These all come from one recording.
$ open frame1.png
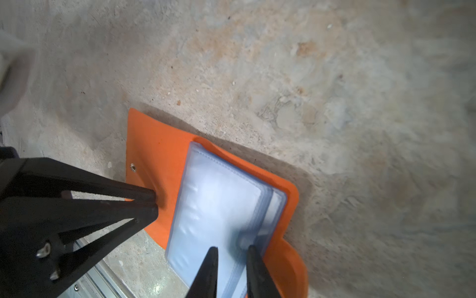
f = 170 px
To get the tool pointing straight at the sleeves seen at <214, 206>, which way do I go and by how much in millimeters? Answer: About 9 millimeters left and 14 millimeters up.
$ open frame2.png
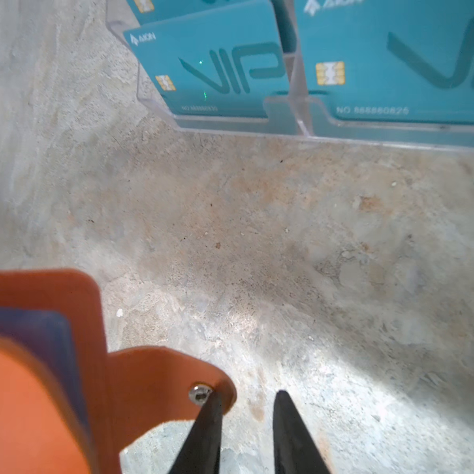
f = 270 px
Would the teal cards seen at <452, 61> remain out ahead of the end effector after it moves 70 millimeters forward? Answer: No.
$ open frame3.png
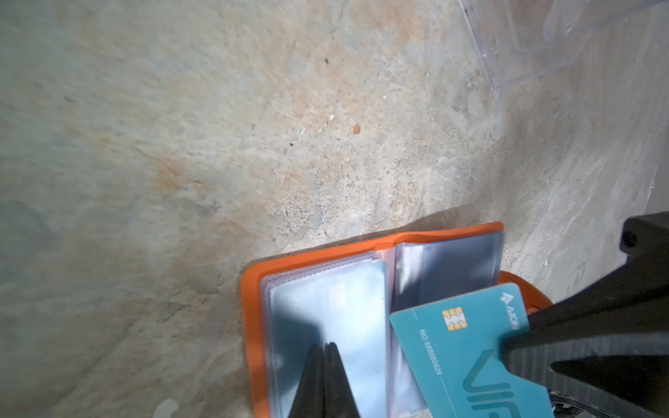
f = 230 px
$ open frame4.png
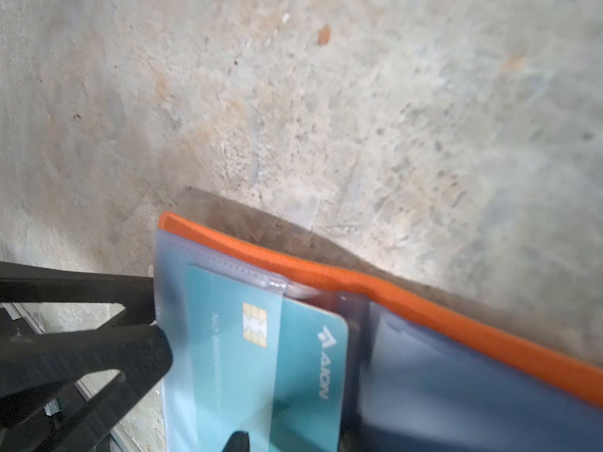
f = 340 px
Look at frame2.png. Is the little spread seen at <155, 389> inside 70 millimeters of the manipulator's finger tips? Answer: Yes.
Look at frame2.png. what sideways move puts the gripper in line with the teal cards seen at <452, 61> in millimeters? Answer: Estimate: 66 millimeters right.
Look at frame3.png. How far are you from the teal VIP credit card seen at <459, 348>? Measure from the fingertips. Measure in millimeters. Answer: 66 millimeters in a straight line.
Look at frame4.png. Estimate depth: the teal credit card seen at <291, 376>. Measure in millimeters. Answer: It's 89 millimeters away.
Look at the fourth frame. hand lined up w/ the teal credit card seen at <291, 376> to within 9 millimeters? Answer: No.
